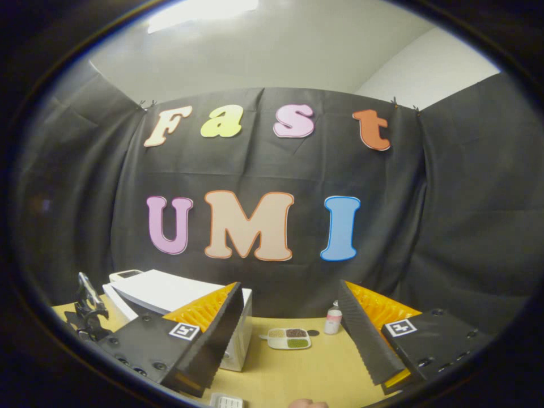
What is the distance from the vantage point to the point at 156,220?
72.1cm

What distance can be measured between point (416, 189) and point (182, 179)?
1.111 meters

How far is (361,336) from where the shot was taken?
6.9 cm

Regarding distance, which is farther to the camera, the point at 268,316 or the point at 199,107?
the point at 199,107

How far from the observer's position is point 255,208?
0.730 meters

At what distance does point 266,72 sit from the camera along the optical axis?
126.7 centimetres

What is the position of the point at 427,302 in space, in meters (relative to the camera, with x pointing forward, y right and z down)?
(0.432, 0.642, 0.474)

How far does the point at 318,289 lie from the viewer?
0.672 metres

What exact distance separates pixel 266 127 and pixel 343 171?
0.430 metres

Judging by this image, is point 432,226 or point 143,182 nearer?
point 432,226

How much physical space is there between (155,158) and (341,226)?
0.984 m

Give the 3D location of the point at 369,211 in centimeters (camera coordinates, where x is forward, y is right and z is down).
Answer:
(69.5, 41.7, 3.6)

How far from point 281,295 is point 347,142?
0.823 m

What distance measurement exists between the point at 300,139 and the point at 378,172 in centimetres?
39.8

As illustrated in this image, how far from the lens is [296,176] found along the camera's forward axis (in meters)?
0.740

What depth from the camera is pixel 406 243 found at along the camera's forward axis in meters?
0.649

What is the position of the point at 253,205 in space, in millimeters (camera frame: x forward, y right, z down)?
(732, -75, 9)

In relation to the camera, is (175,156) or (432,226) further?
(175,156)

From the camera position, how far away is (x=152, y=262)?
0.709 m

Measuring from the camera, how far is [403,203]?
2.143 feet

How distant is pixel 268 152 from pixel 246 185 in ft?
0.638
